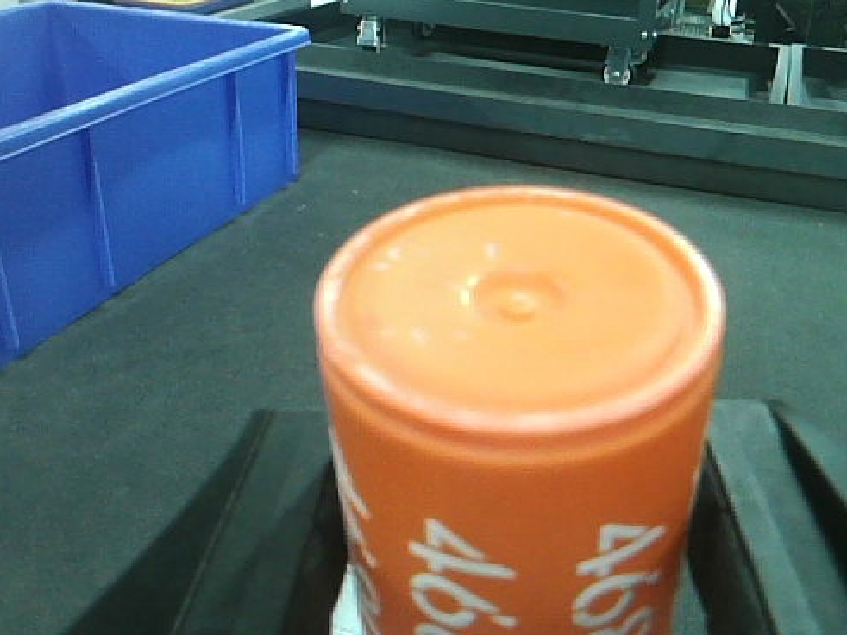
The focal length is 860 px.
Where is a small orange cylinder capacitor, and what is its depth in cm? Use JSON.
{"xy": [520, 414], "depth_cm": 8.1}
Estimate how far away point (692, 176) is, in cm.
100.8
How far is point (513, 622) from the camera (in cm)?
9.2
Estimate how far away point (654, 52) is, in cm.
184.0
